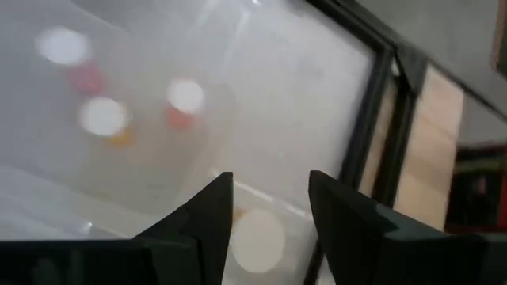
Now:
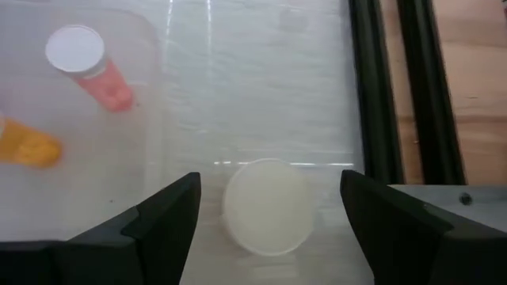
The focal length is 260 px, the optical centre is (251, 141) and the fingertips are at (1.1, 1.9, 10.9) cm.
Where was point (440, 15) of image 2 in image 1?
[412, 151]
